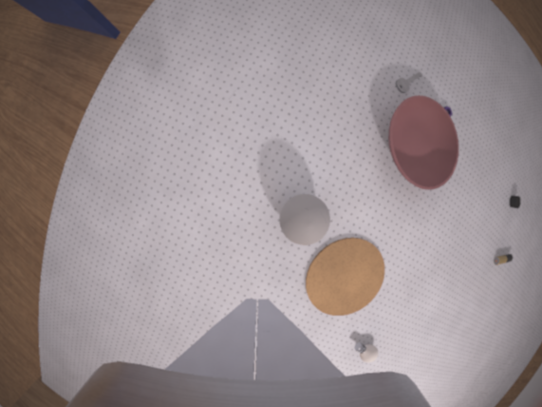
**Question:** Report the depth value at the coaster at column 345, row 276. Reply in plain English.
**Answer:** From the lens, the coaster at column 345, row 276 is about 263mm away.

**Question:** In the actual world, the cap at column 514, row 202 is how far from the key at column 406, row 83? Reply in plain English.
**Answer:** The Euclidean distance from the cap at column 514, row 202 to the key at column 406, row 83 measures 275mm.

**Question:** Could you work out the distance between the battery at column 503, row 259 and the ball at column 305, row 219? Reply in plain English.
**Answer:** From the battery at column 503, row 259 to the ball at column 305, row 219 it is 373mm.

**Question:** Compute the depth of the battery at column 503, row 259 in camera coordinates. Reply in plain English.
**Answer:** The scene depth at the battery at column 503, row 259 is 273mm.

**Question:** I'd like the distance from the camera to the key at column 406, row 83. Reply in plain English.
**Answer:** In this image, the depth of the key at column 406, row 83 is roughly 242mm.

